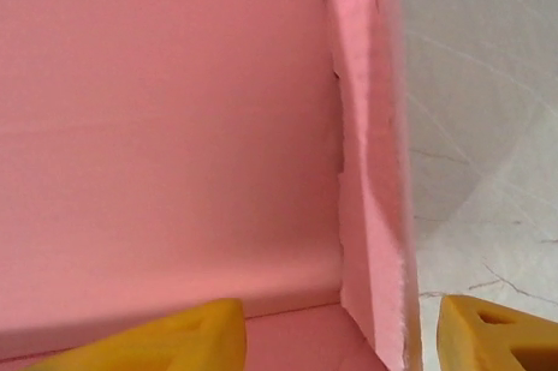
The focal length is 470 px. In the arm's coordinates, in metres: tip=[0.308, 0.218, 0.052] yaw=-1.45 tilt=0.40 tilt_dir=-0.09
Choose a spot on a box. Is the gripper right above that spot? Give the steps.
Box: at (179, 129)
Going straight down, the gripper lands at: (328, 261)
Offset right in the picture ≈ -0.040 m
Offset up in the picture ≈ 0.038 m
Picture right, in the arm's axes = (cos(yaw), sin(yaw)) = (cos(-1.45), sin(-1.45)) = (0.121, -0.993)
Picture up, in the arm's axes = (-sin(yaw), cos(yaw)) = (0.993, 0.121)
Move = offset right × picture right + offset up × picture up = -0.040 × (0.121, -0.993) + 0.038 × (0.993, 0.121) = (0.033, 0.044) m
Target = tip + move = (0.308, 0.218) + (0.033, 0.044) = (0.341, 0.262) m
Length of the move = √(0.033² + 0.044²) = 0.055 m
Lined up (within 0.02 m)? 0.055 ≥ 0.02, so no
